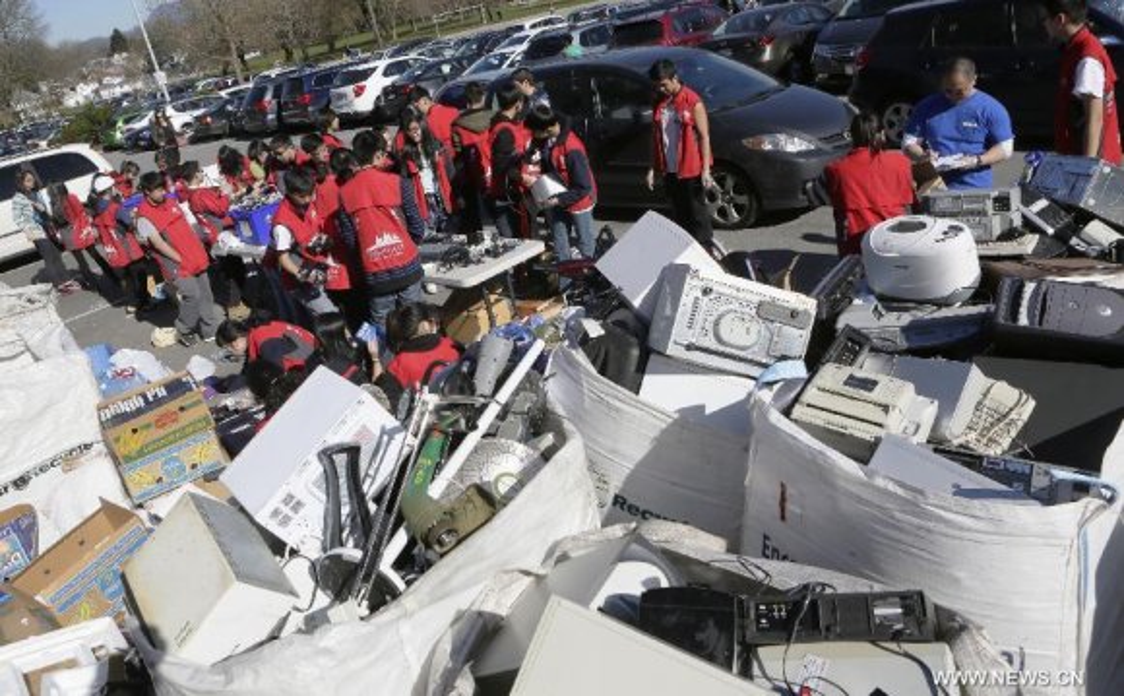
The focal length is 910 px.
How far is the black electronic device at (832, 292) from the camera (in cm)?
376.8
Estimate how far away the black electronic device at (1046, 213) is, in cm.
409.0
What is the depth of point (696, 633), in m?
2.248
